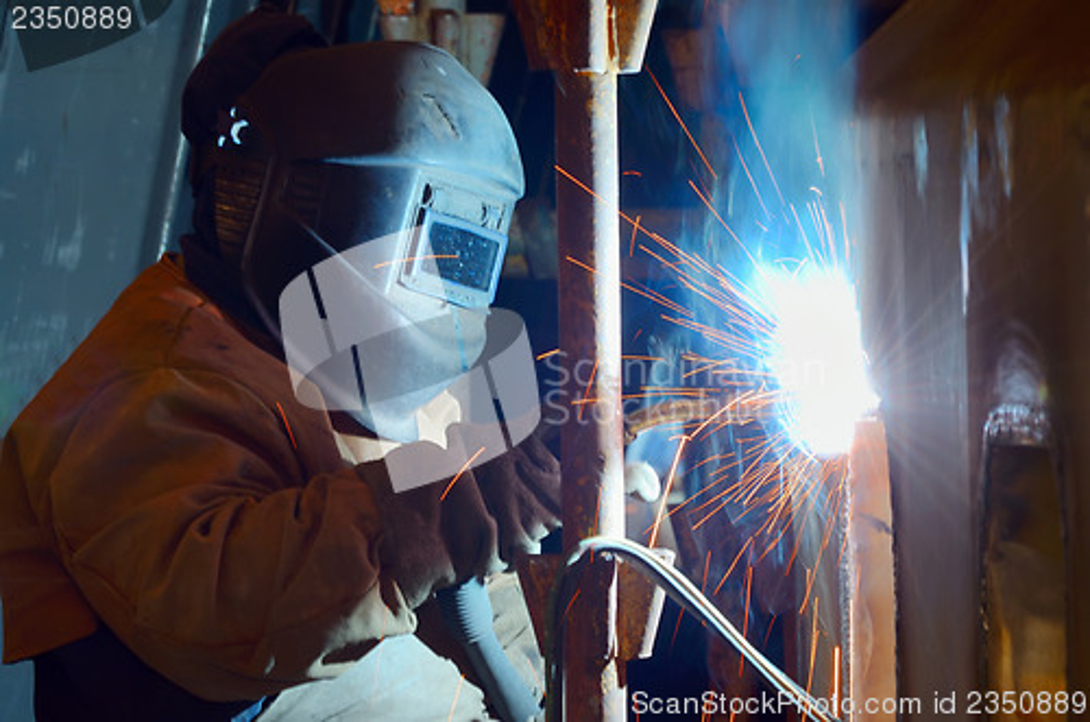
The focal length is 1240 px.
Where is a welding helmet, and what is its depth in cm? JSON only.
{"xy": [369, 217], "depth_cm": 103.2}
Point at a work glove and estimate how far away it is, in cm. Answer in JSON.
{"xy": [467, 520], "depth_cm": 87.5}
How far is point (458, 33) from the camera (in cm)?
136.0
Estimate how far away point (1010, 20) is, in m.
0.62
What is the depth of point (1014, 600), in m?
0.63
